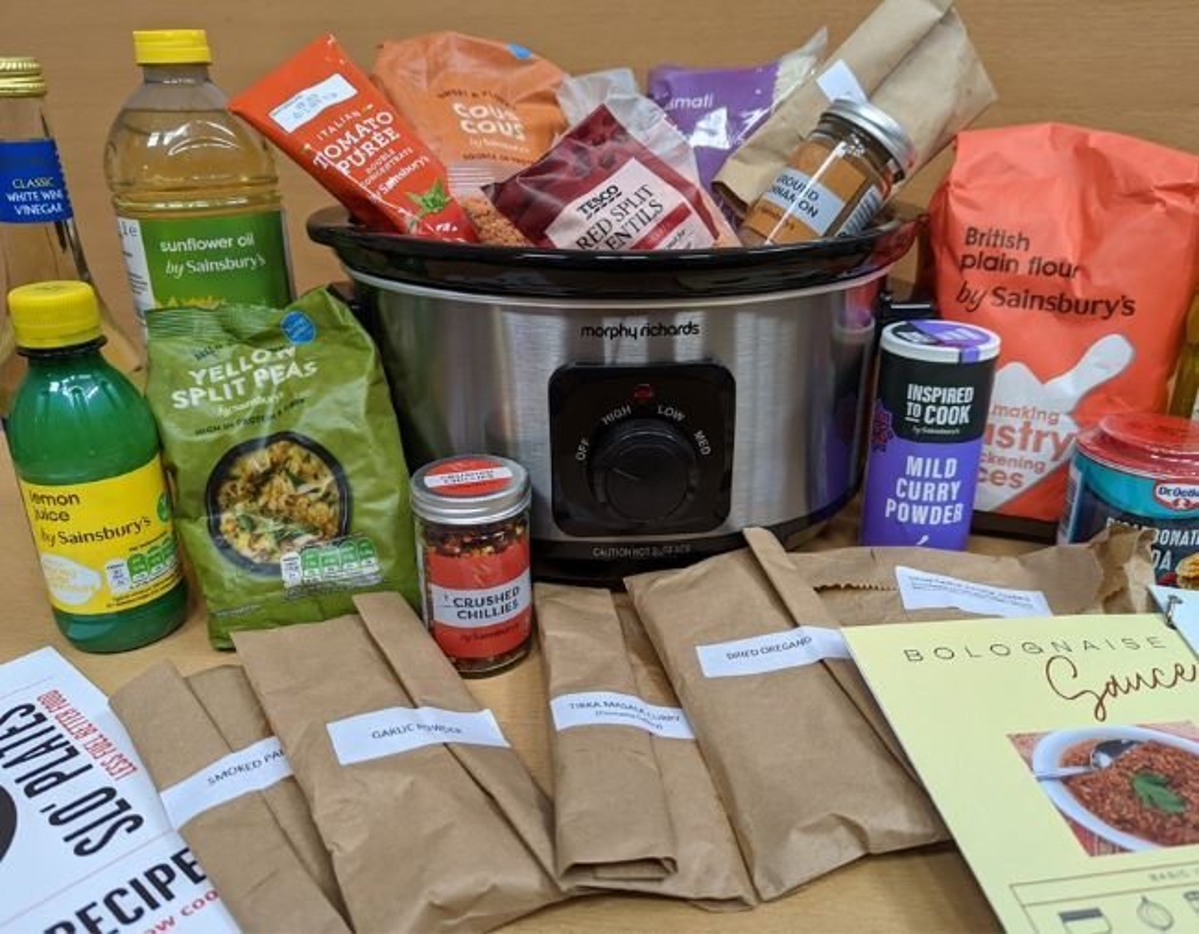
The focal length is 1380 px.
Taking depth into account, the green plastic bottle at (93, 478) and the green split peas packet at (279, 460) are 87 mm apart.
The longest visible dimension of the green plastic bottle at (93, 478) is 173 mm.
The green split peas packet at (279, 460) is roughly 113 mm across.
